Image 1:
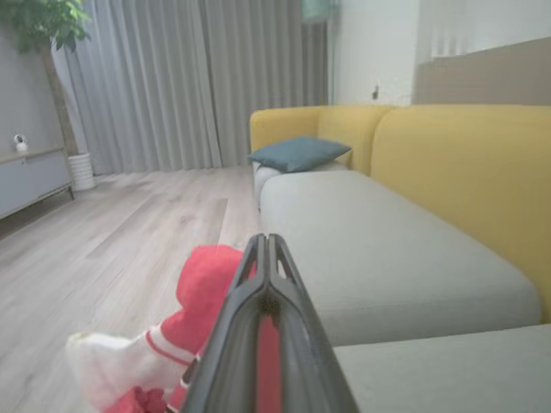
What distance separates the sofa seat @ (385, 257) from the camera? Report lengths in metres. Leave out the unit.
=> 0.67
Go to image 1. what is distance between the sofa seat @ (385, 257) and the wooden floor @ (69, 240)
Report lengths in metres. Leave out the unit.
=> 1.88
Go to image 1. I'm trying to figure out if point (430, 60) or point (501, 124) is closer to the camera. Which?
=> point (501, 124)
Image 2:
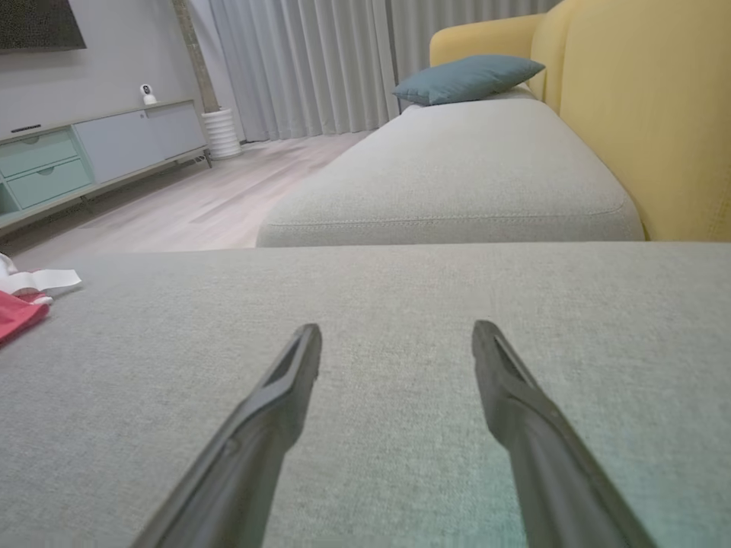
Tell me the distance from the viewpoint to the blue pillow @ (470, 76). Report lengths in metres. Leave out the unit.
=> 1.45
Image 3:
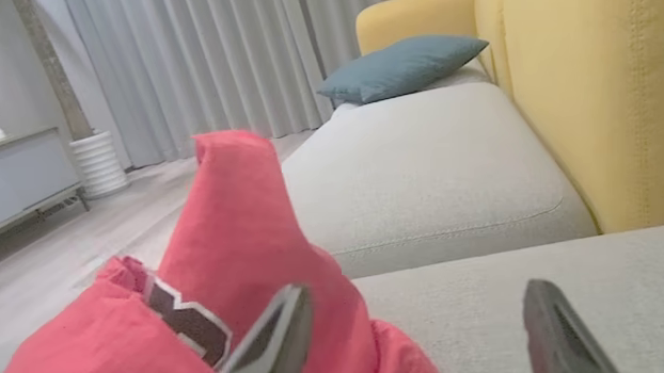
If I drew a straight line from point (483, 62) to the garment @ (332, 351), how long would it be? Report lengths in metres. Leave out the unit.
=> 1.99
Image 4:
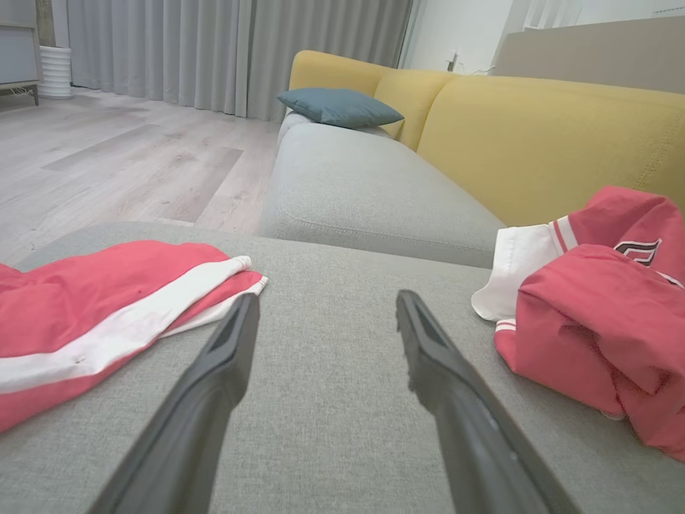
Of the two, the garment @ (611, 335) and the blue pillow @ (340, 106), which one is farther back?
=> blue pillow
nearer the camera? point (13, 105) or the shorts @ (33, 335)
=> shorts @ (33, 335)
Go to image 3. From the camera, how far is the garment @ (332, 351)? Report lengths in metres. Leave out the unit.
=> 0.25
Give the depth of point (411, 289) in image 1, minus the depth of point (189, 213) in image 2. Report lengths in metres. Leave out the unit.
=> -1.41
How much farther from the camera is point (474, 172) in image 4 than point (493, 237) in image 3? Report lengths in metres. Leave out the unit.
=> 0.52
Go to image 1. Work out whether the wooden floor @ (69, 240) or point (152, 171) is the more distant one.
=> point (152, 171)
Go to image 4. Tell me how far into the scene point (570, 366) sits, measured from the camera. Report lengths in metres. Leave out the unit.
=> 0.25
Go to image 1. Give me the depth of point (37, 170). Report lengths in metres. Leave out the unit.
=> 2.13
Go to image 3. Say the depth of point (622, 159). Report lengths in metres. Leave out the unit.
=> 0.52
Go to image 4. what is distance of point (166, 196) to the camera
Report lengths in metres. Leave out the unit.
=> 1.41
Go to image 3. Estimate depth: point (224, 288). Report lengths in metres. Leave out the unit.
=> 0.23
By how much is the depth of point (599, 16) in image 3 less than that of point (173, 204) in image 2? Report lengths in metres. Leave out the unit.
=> 1.70
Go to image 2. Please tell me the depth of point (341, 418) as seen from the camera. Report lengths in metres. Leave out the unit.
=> 0.16
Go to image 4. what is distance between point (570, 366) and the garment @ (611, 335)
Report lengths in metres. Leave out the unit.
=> 0.04
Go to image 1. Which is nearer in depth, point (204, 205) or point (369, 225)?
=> point (369, 225)
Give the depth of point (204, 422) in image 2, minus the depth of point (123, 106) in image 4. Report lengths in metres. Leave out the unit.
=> -2.63
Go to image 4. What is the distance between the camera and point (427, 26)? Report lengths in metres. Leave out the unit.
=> 2.74
